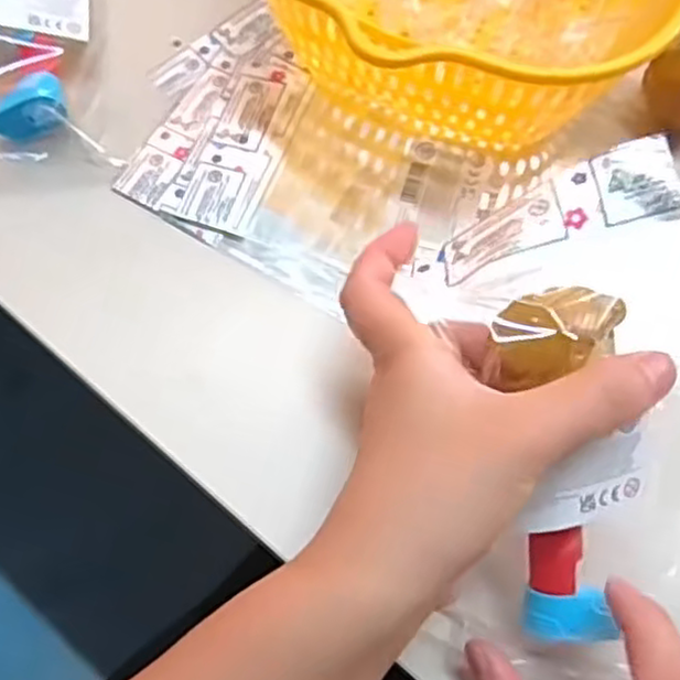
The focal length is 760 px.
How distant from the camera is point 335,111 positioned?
0.407 m

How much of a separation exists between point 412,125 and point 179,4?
14.7 cm

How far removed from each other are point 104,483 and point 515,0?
105.1 cm

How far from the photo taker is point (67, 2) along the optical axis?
1.322 ft

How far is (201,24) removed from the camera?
0.428 metres

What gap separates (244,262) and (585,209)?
0.158 meters

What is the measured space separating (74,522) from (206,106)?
101.9 centimetres

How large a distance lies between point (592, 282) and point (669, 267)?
3.4 cm

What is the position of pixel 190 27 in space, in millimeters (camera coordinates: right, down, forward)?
(-83, -165, 427)

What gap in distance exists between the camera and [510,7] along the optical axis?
42.4 centimetres

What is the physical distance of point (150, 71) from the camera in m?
0.413

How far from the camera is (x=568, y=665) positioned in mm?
297

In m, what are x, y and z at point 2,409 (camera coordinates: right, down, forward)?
(-0.571, 0.118, 1.221)

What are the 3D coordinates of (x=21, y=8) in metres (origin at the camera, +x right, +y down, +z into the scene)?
(-0.160, -0.163, 0.388)

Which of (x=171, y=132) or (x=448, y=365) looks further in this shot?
(x=171, y=132)

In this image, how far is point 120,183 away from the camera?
1.256 feet

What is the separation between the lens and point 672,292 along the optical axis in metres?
0.390

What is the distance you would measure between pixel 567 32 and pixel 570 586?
0.277m

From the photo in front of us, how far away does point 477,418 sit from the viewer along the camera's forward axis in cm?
23.5
